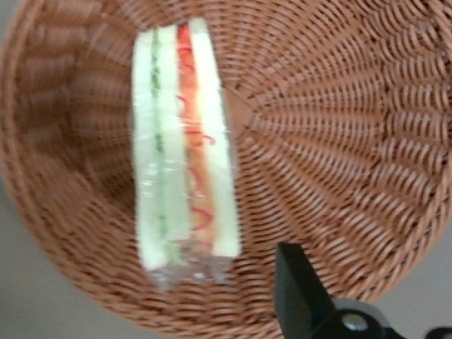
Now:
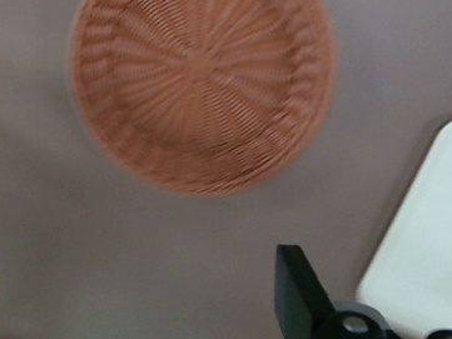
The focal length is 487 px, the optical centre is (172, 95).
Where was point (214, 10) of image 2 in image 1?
[280, 34]
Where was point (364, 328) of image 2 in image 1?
on the gripper
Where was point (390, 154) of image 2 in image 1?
out of view
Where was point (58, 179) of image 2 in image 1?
out of view
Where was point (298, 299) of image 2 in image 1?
on the gripper
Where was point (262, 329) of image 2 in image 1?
out of view
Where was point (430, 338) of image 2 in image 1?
on the gripper
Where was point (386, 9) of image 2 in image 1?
out of view
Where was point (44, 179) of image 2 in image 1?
out of view
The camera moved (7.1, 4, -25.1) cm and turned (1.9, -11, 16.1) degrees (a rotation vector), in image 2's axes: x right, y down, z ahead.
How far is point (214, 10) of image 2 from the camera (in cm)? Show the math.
Match in image 1: (280, 34)
Lens distortion: small
Without the rotation = (280, 34) rotated by (-1.9, 11, -16.1) degrees = (361, 4)
Shift in x = 361 - 214 = 147 px
Pixels from centre = 361 - 172 = 189 px
Depth = (focal length × move right - pixels from centre × move ahead) / shift = (487 × 7.1 - 189 × (-25.1)) / 147 = (3457.7 - (-4743.9)) / 147 = 8201.6 / 147 = 55.8 cm
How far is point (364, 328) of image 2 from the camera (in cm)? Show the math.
Match in image 1: it moves with the camera, so can't triangulate
Estimated depth ≈ 10.1 cm
